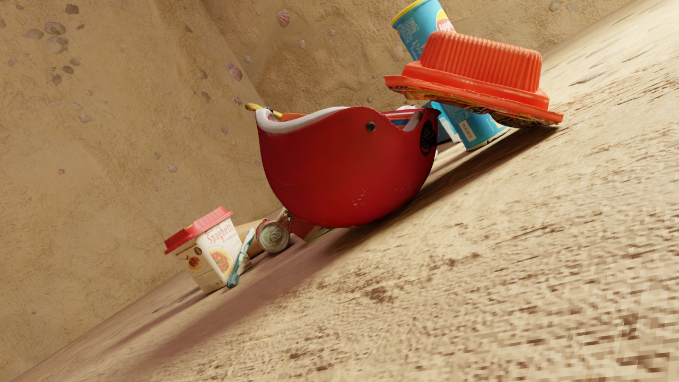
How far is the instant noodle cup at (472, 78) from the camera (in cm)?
55.0
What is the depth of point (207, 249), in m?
0.830
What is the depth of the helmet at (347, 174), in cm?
58.8
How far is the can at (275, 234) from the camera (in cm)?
90.5
